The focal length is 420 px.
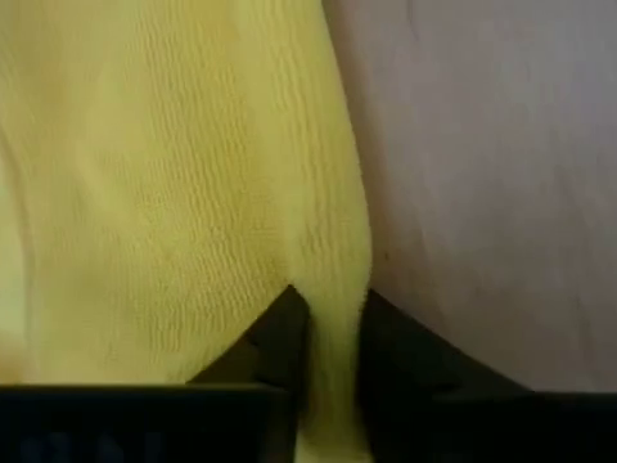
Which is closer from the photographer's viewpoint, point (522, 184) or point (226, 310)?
point (522, 184)

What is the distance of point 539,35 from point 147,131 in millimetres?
99

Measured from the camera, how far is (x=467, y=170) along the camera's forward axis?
0.287ft

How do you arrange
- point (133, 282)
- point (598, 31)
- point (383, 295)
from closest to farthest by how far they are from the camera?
point (598, 31) → point (383, 295) → point (133, 282)

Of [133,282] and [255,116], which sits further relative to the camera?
[133,282]

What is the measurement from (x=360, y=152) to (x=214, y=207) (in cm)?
4.2

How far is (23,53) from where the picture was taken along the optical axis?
0.141 meters

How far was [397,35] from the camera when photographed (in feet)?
0.295

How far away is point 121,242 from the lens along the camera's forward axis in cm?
12.8

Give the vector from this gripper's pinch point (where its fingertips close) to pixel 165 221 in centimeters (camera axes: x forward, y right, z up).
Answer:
(0.9, -4.7, 2.3)

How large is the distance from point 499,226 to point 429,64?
0.120 feet

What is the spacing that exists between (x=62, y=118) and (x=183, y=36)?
0.058m

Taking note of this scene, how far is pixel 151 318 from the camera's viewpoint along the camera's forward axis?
0.126 m

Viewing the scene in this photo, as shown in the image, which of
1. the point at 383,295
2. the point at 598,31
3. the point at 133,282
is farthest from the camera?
the point at 133,282

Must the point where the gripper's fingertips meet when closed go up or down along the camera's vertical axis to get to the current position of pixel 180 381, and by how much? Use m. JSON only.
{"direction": "down", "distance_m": 0.025}

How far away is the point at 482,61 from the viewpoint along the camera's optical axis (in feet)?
0.275

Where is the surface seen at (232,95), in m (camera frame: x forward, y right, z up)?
(0.109, -0.020, 0.036)

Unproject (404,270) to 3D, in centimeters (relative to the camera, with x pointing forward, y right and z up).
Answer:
(9.5, 2.1, -0.9)

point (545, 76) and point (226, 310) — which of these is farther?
point (226, 310)

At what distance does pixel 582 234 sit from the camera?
80 mm

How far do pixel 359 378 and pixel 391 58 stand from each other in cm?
7.1

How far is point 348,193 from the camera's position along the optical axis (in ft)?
0.311

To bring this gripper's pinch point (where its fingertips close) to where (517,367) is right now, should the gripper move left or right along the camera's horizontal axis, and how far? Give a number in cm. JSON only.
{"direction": "right", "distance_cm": 3.7}

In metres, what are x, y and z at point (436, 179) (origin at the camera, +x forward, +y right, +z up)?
(0.090, 0.027, 0.011)

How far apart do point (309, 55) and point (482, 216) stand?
5.2 cm

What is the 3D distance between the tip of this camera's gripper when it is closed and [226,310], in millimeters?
28

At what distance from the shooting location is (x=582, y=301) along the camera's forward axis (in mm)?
81
